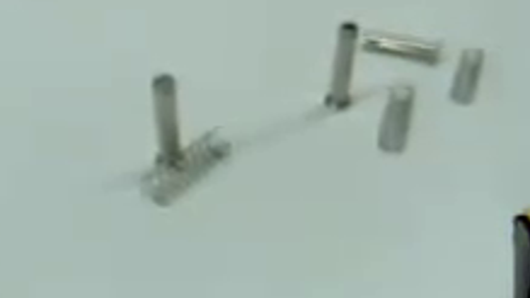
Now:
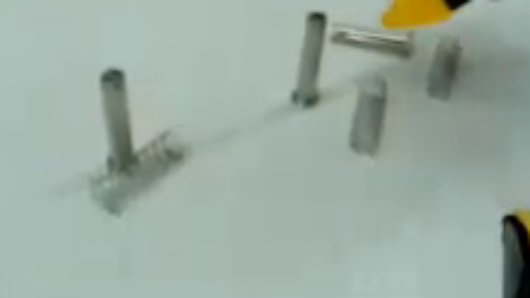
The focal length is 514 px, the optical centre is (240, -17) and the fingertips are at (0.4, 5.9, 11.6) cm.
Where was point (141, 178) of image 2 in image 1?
[188, 174]
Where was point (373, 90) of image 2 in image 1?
[402, 94]
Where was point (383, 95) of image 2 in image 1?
[411, 98]
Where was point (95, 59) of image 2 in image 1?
[143, 65]
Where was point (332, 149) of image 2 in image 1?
[363, 148]
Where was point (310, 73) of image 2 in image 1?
[343, 78]
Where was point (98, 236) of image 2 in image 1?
[144, 229]
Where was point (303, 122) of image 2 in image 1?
[337, 123]
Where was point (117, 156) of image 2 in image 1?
[166, 154]
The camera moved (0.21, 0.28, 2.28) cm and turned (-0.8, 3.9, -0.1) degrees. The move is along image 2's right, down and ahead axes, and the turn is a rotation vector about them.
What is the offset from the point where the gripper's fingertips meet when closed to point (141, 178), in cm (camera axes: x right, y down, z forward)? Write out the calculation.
Same point in image 1: (188, 174)
Lens distortion: too large to triangulate
Estimated depth ≈ 23.8 cm
Right of the camera ≈ -4.9 cm
Down from the camera ≈ 9.6 cm
From the fingertips = (right, down, depth) − fingertips = (-4.9, 9.6, 23.8) − (0.4, 5.9, 11.6) = (-5.3, 3.7, 12.2) cm
Would closing now pinch that exact spot? no
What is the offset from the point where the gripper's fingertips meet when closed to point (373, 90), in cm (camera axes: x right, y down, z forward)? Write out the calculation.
Same point in image 1: (402, 94)
Lens distortion: small
With the camera's turn undone = (402, 94) rotated by (0.8, -3.9, 0.1) degrees = (364, 85)
Parallax in x = 364 − 373 = -9 px, too small to triangulate
Estimated depth ≈ 29.3 cm
Right of the camera ≈ 7.9 cm
Down from the camera ≈ 6.3 cm
From the fingertips = (right, down, depth) − fingertips = (7.9, 6.3, 29.3) − (0.4, 5.9, 11.6) = (7.5, 0.4, 17.7) cm
Would closing now pinch that exact spot? no
